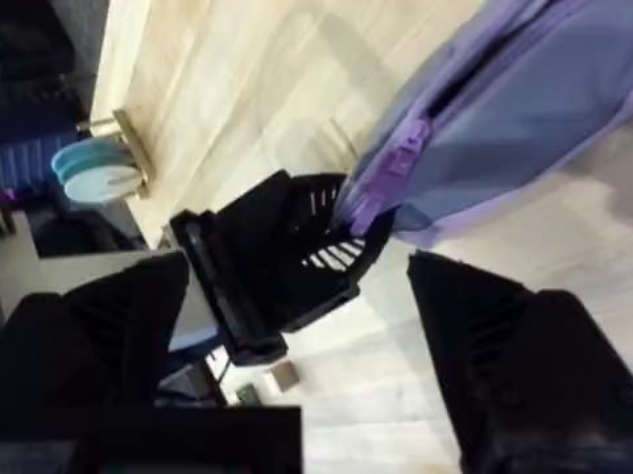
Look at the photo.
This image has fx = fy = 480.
The segment joining the surface at [608, 153] and the surface at [545, 42] has a length of 10.9 centimetres.
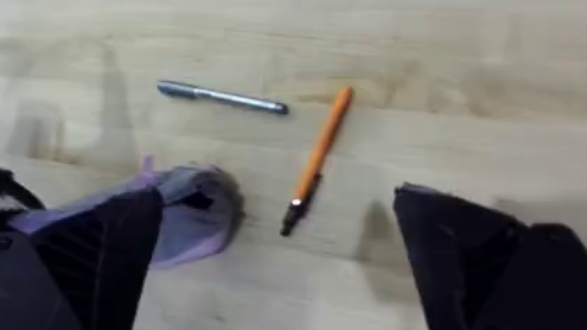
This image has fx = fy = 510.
The segment joining the surface at [409, 178] and the surface at [194, 270] has a length of 22.1 centimetres.
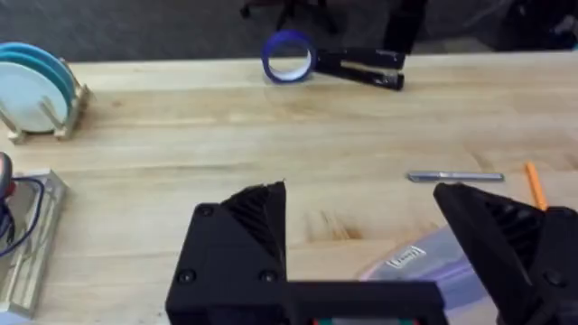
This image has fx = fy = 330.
The segment joining the surface at [137, 248] and the surface at [267, 54] has a length of 37.2 centimetres.
